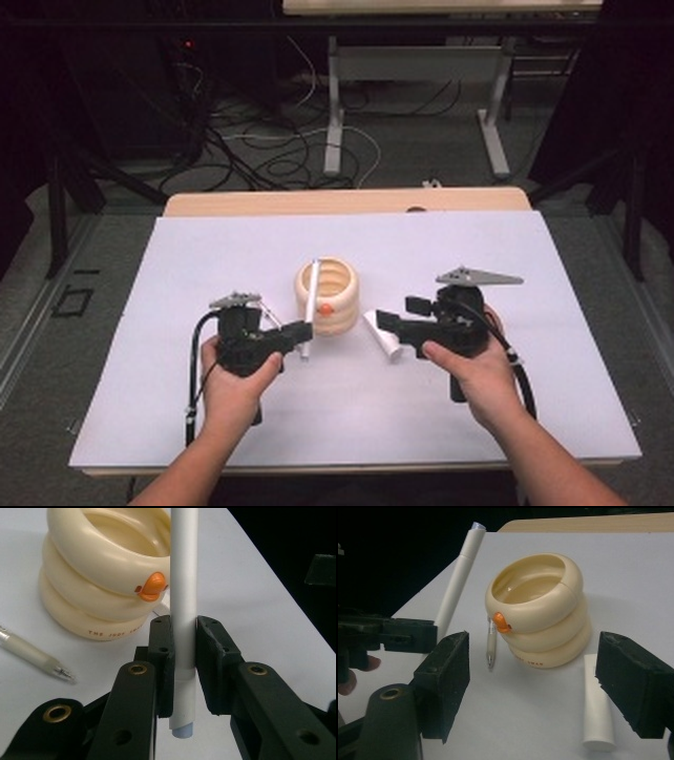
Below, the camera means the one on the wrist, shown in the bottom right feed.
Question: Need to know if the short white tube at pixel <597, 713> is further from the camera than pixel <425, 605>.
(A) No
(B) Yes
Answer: A

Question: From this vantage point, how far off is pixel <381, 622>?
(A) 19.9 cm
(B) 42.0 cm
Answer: A

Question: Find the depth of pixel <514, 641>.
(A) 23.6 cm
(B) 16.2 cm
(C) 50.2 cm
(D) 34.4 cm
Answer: A

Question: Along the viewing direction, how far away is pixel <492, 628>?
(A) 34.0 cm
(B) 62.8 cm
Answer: A

